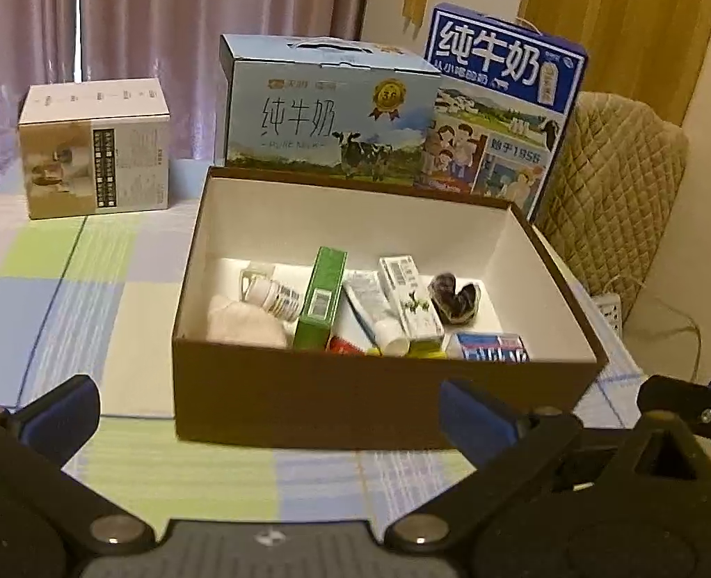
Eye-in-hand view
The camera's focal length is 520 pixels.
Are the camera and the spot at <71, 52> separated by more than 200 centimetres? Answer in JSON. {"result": false}
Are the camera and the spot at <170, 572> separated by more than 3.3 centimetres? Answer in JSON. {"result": true}
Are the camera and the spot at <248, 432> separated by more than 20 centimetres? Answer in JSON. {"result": true}
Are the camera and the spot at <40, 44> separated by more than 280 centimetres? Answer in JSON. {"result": false}
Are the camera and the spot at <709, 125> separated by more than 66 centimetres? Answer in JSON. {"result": true}
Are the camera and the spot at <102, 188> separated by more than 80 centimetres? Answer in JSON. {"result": false}
